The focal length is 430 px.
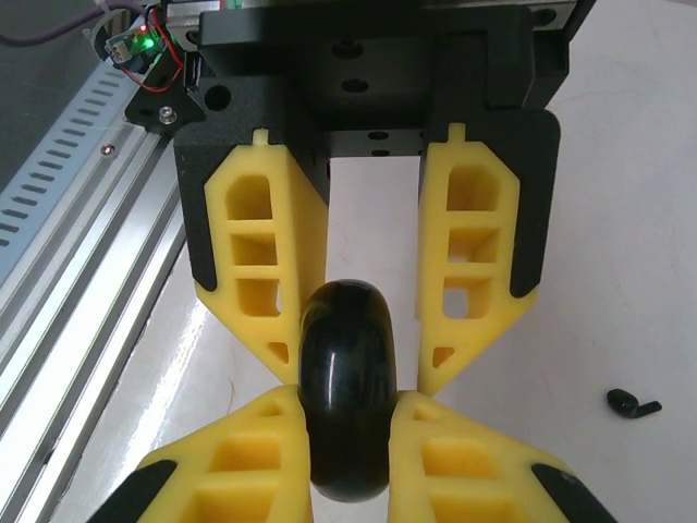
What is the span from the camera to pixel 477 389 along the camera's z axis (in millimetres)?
258

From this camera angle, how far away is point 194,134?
0.09m

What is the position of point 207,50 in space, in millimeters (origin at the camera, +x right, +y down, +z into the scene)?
(-30, -46, 92)

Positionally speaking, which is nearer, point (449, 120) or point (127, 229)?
point (449, 120)

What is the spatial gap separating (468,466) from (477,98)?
6.9 centimetres

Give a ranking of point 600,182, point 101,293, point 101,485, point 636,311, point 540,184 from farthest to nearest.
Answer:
point 600,182, point 636,311, point 101,293, point 101,485, point 540,184

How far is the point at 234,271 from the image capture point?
99 millimetres

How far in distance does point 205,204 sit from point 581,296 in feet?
0.91

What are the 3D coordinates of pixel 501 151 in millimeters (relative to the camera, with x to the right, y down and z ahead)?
(32, -22, 87)

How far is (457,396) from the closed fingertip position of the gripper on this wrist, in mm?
181

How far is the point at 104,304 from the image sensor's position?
26.6 cm

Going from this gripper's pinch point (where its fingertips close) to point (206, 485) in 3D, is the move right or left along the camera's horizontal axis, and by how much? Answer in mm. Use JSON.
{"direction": "left", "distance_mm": 20}

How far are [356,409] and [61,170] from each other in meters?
0.32

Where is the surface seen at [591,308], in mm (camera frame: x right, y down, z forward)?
(168, 33, 288)

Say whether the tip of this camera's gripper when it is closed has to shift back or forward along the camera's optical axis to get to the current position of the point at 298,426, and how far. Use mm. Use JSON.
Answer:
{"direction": "back", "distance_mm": 20}

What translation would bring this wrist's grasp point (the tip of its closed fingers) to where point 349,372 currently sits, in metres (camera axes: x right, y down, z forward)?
(-0.001, -0.013, -0.014)

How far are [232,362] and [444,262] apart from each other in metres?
0.20

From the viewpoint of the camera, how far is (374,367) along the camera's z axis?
8.2cm

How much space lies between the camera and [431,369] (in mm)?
98

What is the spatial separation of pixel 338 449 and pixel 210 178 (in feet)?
0.21

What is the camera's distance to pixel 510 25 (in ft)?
0.28

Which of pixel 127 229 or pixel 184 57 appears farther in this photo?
pixel 184 57

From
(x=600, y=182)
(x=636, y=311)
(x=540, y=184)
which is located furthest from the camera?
(x=600, y=182)

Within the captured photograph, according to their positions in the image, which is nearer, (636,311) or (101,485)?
(101,485)

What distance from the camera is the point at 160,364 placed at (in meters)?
0.25

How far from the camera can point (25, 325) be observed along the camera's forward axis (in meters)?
0.26

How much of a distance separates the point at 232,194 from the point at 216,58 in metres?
0.03
